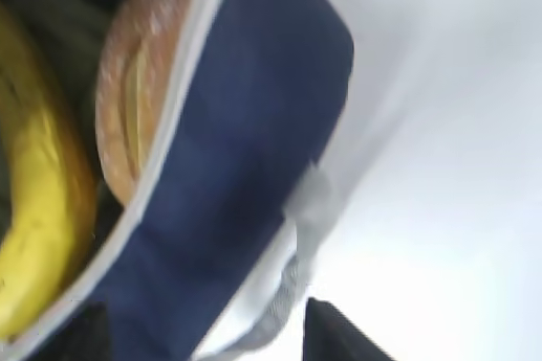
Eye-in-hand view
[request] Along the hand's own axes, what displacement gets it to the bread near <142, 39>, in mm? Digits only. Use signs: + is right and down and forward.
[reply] (-23, -57, +132)
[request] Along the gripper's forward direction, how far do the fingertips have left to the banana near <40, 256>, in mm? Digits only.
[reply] 107
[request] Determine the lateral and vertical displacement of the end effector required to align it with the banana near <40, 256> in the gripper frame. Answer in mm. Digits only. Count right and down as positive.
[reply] (-71, +32)
